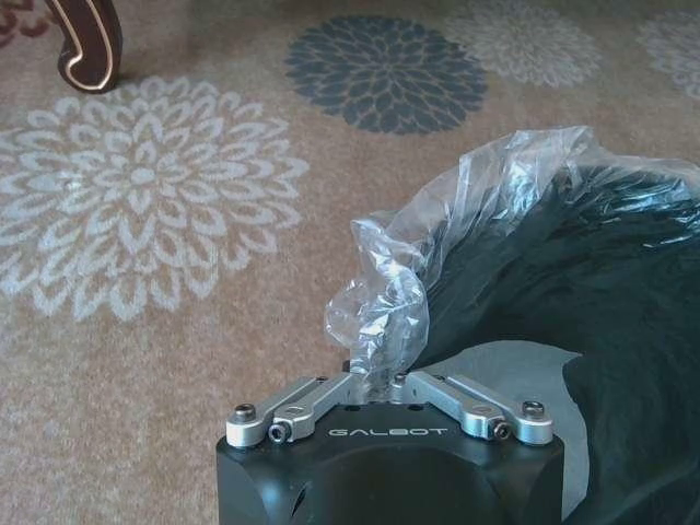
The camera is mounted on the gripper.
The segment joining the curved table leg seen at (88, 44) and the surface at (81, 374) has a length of four hundred seventy-nine millimetres.
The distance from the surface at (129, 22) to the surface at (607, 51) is nine hundred sixty-eight millimetres.
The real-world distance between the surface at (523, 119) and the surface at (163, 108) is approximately six hundred six millimetres.
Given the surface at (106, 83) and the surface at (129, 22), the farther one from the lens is the surface at (129, 22).
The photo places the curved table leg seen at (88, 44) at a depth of six hundred eighteen millimetres.
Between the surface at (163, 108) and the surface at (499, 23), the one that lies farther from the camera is the surface at (499, 23).
